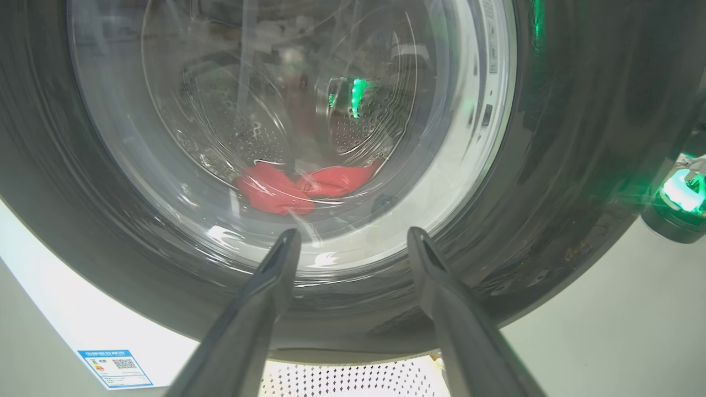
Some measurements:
Report the depth value at the surface at [60, 380]. (Unit: inches) 16
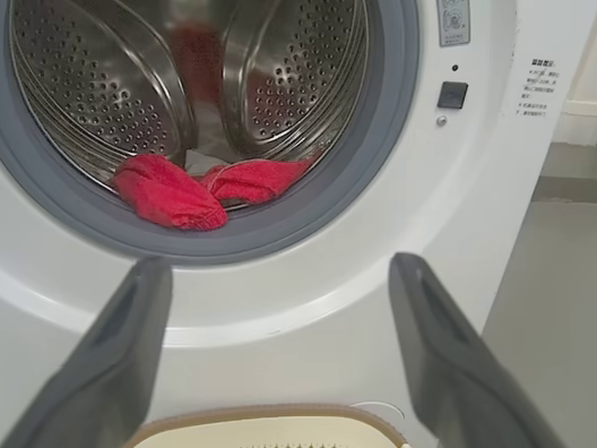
Report the depth value at the surface at [224, 220]. (Unit: inches) 21
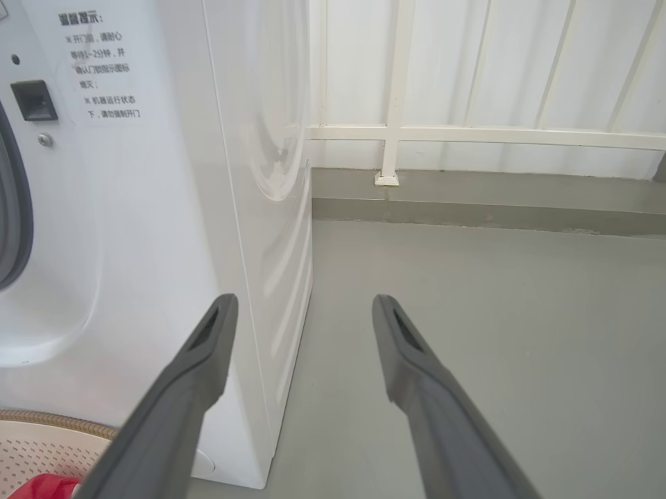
Report the depth value at the surface at [565, 49]. (Unit: inches) 39
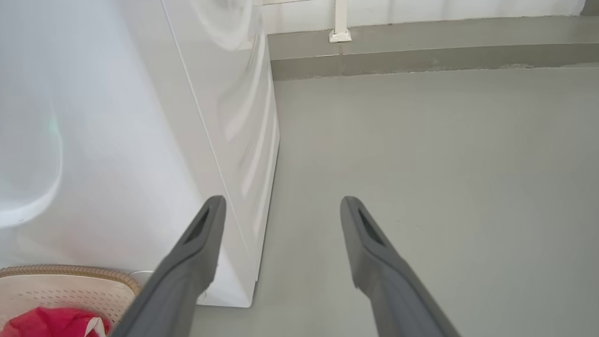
Report the depth value at the surface at [388, 282]. (Unit: inches) 3
